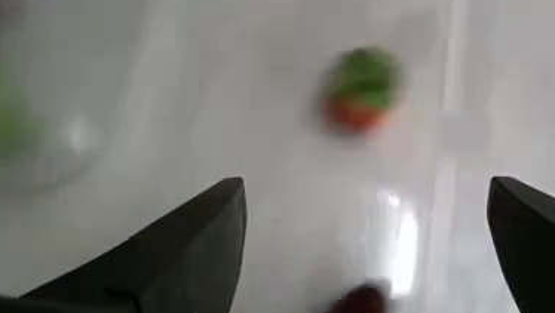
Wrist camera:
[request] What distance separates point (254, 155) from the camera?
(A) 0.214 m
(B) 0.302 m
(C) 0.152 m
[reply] A
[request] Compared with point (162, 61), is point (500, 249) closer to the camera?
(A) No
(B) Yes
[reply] B
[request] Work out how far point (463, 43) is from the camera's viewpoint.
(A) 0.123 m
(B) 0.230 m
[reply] B
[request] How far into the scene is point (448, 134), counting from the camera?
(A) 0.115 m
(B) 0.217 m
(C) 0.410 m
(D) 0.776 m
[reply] B
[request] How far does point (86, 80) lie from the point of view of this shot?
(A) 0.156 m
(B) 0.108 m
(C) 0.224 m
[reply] C
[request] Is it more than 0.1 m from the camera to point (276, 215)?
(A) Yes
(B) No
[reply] A
